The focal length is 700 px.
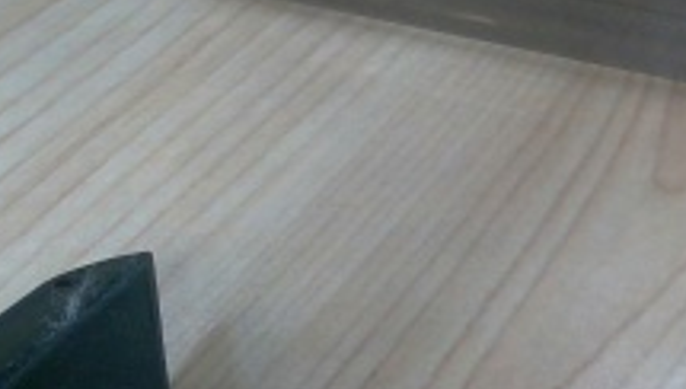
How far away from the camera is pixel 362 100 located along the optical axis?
0.400 ft

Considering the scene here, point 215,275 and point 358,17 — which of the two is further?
point 358,17

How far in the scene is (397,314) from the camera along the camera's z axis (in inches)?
3.98

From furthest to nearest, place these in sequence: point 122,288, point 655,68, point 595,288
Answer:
point 655,68 > point 595,288 > point 122,288

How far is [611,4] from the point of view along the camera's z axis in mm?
128

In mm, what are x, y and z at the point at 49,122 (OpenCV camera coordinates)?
(-49, -12, 126)

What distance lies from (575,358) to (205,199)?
63mm

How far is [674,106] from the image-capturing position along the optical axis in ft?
0.378

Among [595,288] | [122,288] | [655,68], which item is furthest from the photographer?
[655,68]

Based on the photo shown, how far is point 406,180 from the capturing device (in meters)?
0.113

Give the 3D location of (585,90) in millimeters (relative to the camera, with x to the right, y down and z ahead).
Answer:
(42, -18, 118)

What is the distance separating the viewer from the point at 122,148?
0.399 feet

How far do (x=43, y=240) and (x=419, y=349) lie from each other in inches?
2.41

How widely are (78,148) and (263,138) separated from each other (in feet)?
0.101

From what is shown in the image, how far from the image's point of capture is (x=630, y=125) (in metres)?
0.114

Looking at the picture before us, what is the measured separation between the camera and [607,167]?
0.362 feet

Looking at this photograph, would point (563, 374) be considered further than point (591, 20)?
No

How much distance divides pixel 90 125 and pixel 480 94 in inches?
2.61

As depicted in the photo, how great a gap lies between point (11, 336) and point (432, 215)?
0.062 m

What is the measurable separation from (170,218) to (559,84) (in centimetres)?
6.9

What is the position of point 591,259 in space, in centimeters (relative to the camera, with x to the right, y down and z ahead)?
(3.8, 1.0, 10.2)

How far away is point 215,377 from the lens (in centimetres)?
9.9

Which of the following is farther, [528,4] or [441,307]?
[528,4]
